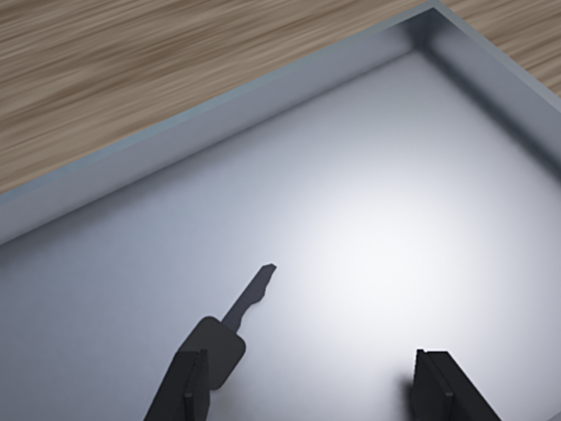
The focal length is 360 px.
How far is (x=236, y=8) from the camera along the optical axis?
0.219 meters

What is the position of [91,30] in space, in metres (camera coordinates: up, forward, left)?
(0.109, 0.222, 0.115)

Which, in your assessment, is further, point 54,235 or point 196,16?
point 196,16

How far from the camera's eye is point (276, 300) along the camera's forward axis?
0.442ft

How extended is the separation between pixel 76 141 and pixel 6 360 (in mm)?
103

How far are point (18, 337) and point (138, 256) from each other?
0.052 meters

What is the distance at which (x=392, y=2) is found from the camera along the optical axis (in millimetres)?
210

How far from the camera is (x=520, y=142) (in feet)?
0.514

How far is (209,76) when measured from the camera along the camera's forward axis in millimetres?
195

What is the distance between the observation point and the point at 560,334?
121mm

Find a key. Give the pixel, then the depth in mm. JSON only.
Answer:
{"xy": [226, 331], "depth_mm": 128}

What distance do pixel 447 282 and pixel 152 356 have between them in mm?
112

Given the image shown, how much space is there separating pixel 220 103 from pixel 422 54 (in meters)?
0.108

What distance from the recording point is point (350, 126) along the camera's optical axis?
6.64 inches

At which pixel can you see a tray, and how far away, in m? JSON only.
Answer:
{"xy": [363, 238], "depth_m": 0.143}

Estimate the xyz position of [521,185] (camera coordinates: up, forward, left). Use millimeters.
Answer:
(10, 147, -99)

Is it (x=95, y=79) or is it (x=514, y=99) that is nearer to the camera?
(x=514, y=99)

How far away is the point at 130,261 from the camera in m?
0.147
